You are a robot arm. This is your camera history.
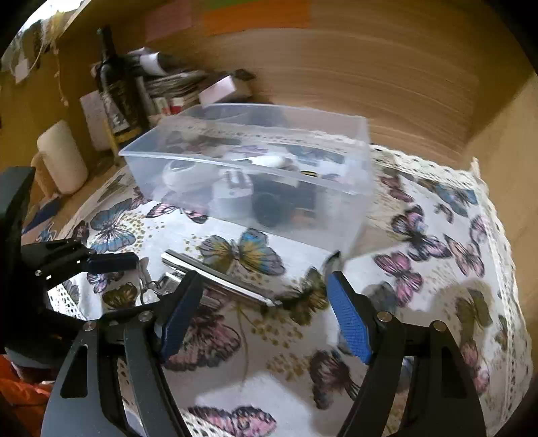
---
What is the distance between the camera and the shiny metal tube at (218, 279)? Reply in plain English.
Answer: That's 6.2in.
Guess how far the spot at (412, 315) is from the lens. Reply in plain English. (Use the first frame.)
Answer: Estimated at 4.9in.
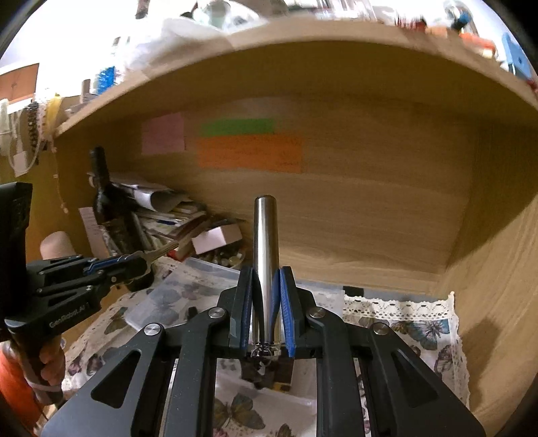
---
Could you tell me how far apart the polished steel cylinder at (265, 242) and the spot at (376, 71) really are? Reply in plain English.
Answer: About 6.4in, straight-line.
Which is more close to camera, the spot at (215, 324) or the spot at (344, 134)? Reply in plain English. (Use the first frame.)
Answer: The spot at (215, 324) is nearer the lens.
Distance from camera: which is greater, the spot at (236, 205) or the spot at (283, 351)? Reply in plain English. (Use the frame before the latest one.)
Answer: Probably the spot at (236, 205).
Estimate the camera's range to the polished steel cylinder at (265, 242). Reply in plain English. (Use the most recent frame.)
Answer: The depth is 4.9in.
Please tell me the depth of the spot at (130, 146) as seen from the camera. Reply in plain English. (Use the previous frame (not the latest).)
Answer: Approximately 7.7in.
